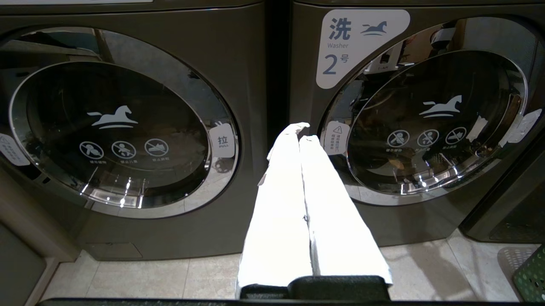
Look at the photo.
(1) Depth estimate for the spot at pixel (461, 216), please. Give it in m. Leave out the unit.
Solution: 0.974
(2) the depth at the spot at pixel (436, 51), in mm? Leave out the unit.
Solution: 524
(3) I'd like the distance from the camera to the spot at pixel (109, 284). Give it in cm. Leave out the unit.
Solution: 104.1
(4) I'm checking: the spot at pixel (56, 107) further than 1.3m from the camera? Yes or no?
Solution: no
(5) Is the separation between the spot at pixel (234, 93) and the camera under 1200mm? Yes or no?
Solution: yes
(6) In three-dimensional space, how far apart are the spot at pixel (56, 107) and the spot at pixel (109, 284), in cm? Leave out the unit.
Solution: 75.3
